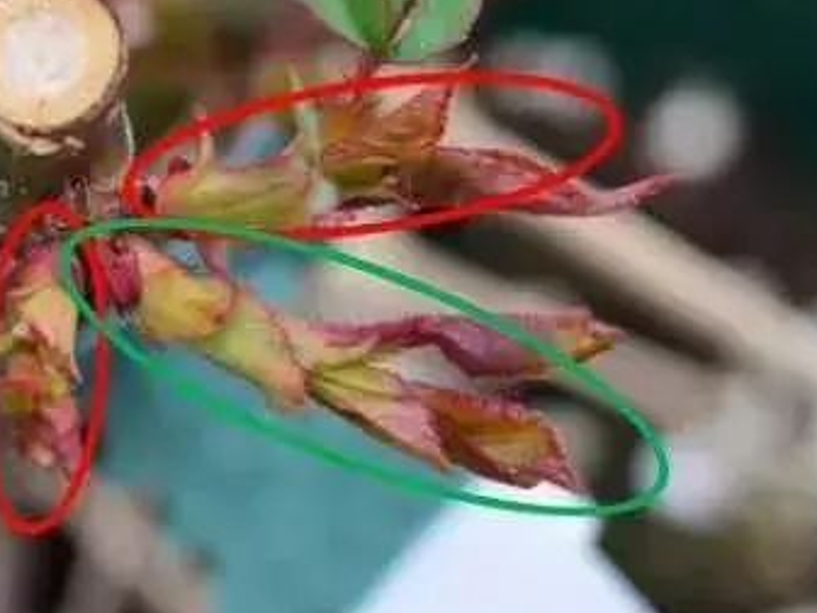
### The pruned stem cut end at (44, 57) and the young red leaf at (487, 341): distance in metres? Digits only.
0.04

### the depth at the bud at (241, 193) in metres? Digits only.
0.22

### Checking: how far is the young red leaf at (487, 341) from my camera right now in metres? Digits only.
0.23

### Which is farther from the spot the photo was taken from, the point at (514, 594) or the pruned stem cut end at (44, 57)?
point at (514, 594)

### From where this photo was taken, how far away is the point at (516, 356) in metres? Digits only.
0.23

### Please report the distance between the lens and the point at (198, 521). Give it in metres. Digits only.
0.33

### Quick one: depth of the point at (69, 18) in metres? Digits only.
0.21

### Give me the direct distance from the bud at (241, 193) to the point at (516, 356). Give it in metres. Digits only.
0.02

